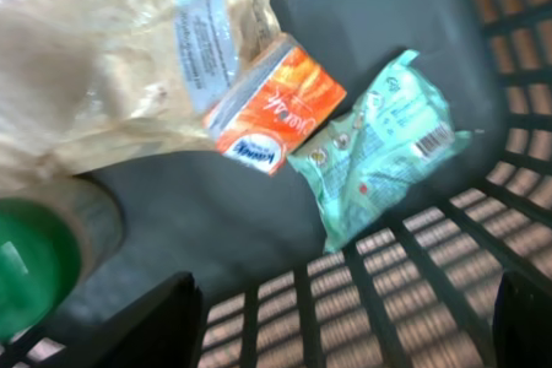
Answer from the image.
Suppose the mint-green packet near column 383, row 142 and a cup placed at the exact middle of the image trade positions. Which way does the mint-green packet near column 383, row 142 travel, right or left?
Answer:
left
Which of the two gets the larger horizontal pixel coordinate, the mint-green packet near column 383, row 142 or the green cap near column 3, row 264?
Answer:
the mint-green packet
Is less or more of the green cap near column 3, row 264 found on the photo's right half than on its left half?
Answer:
less
